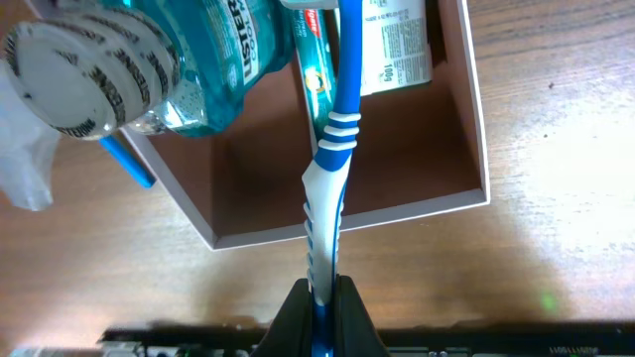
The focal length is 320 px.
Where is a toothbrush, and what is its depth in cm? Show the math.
Location: (324, 177)
Edges: (304, 174), (346, 179)
Size in the image = sqrt((346 - 304)^2 + (179 - 174)^2) = 42 px
True size: about 1.1 cm
Depth = focal length * true size / size in the image = 320 * 1.1 / 42 = 8.4 cm
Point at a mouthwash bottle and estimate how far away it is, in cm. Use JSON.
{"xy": [155, 59], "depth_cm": 9.8}
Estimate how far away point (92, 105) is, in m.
0.084
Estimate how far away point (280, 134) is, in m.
0.279
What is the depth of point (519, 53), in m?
0.214
